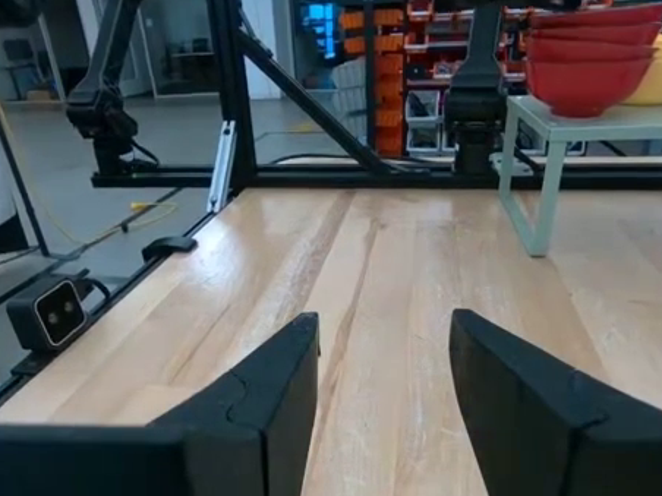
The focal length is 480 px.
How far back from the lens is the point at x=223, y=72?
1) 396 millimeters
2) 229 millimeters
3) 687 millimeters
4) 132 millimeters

3

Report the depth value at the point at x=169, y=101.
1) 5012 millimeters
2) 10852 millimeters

1

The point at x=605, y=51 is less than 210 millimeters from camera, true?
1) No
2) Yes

1

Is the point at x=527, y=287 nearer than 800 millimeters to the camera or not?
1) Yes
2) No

1

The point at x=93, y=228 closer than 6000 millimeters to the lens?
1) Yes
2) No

1

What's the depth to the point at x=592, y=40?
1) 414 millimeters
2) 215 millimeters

1

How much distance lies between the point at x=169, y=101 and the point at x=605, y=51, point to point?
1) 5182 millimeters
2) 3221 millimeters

1

